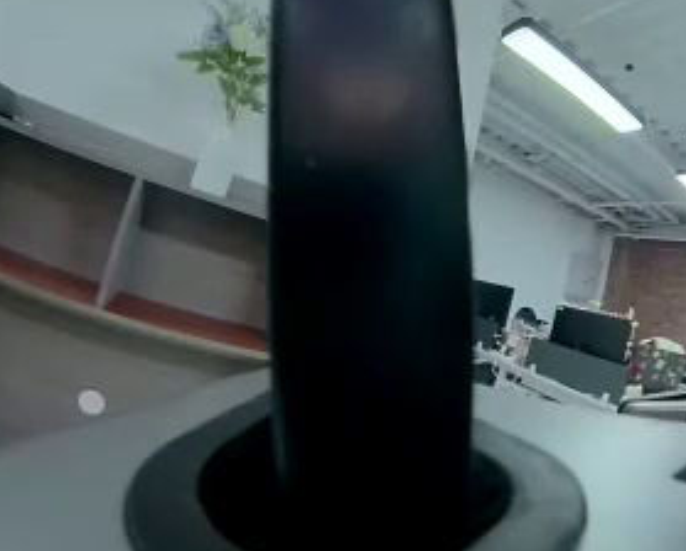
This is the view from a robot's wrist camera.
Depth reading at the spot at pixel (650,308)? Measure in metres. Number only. 4.10
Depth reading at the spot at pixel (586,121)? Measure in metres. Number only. 2.64
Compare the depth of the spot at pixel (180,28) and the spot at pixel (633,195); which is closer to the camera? spot at pixel (180,28)
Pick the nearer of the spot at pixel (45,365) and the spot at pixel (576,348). spot at pixel (45,365)
